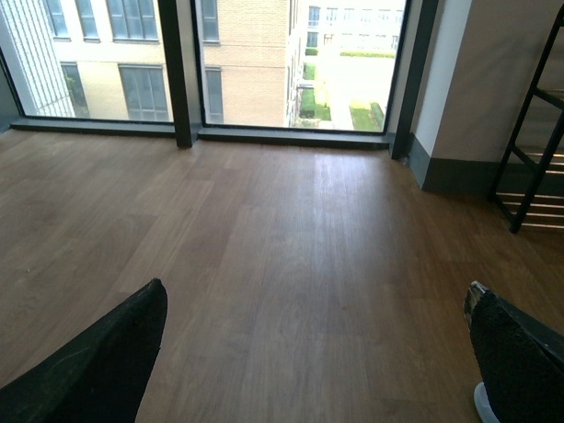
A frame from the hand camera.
How far does the camera sit from the surface at x=420, y=242?
972 mm
Of the two, the surface at x=398, y=53 and the surface at x=434, y=206, which is closest to the camera?
the surface at x=434, y=206
From the camera's point of view, is the surface at x=211, y=227 more than 740 mm away?
yes
depth of the surface at x=374, y=199
1175 mm
What's the camera's distance to the surface at x=1, y=281?
814 mm
Could you estimate how far the surface at x=430, y=116 is from the camera?
1185 mm
